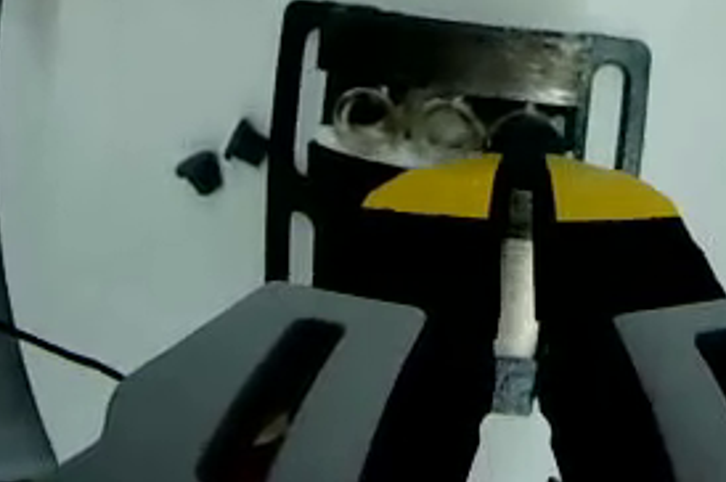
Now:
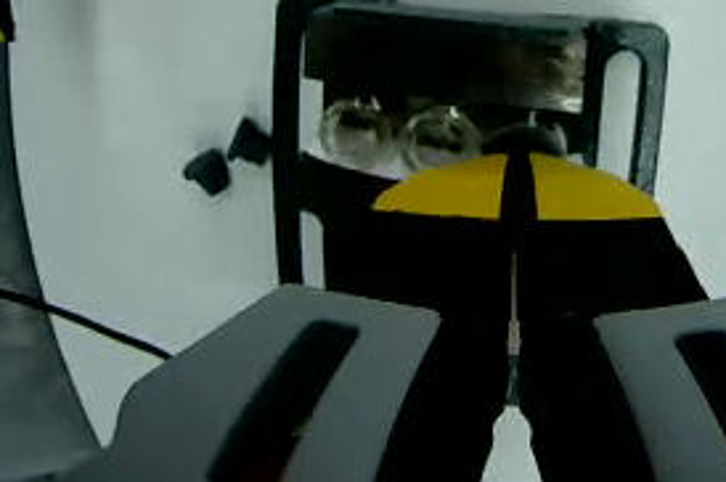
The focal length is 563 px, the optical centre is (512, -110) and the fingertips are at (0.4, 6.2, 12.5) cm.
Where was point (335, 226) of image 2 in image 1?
[325, 227]
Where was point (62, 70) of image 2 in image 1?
[50, 67]
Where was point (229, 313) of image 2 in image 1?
[215, 312]
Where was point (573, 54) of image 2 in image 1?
[570, 51]
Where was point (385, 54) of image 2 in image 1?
[393, 48]
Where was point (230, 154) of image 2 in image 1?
[226, 154]
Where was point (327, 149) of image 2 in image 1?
[338, 137]
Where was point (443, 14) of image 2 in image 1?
[445, 16]
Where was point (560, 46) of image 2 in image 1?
[556, 44]
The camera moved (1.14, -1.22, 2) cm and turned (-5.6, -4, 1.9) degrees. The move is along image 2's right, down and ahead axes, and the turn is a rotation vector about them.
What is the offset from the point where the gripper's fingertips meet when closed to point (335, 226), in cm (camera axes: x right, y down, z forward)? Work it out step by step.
Same point in image 1: (325, 227)
Lens distortion: significant, but it mostly cancels in the depth
With the camera's turn undone = (325, 227) rotated by (5.6, 4, -1.9) degrees = (386, 156)
Shift in y = 156 - 226 = -70 px
Pixels from centre = 156 - (-110) = 266 px
Depth = (focal length * move down - pixels from centre * move ahead) / shift = (563 * (-1.22) - 266 * 2) / (-70) = (-686.86 - 532) / (-70) = -1218.86 / (-70) = 17.4 cm
Right of the camera ~ -6.5 cm
Down from the camera ~ 12.4 cm
From the fingertips = (right, down, depth) - fingertips = (-6.5, 12.4, 17.4) - (0.4, 6.2, 12.5) = (-6.9, 6.2, 4.9) cm
Between the fingers? no
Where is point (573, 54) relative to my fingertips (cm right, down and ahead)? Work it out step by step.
Same point in image 1: (570, 51)
Lens distortion: small
With the camera's turn undone = (570, 51) rotated by (5.6, 4, -1.9) degrees = (613, -8)
Shift in y = -8 - 54 = -62 px
Pixels from centre = -8 - (-110) = 102 px
Depth = (focal length * move down - pixels from centre * move ahead) / shift = (563 * (-1.22) - 102 * 2) / (-62) = (-686.86 - 204) / (-62) = -890.86 / (-62) = 14.4 cm
Right of the camera = (x - centre x) * depth / focal length = (573 - 512) * 14.4 / 563 = 1.6 cm
Down from the camera = (y - centre y) * depth / focal length = (54 - (-110)) * 14.4 / 563 = 4.2 cm
From the fingertips = (right, down, depth) - fingertips = (1.6, 4.2, 14.4) - (0.4, 6.2, 12.5) = (1.2, -2.0, 1.9) cm
Between the fingers? no
